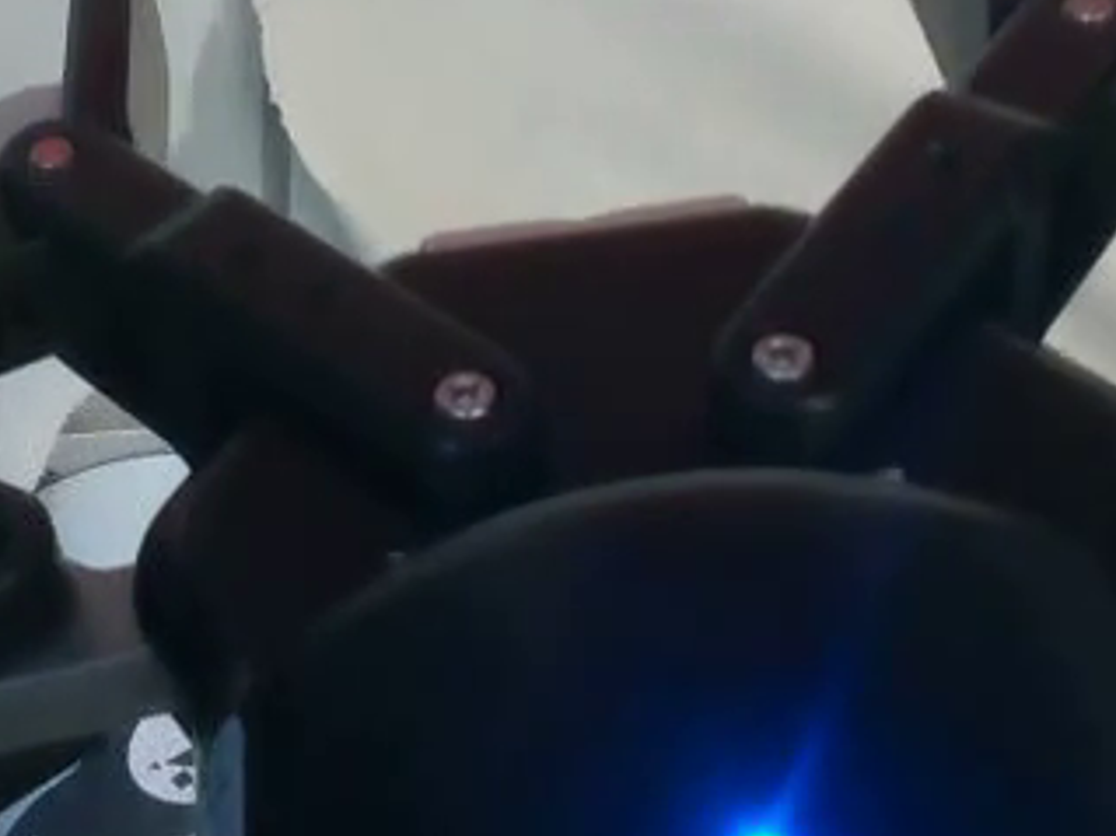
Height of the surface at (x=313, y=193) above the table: 0 mm
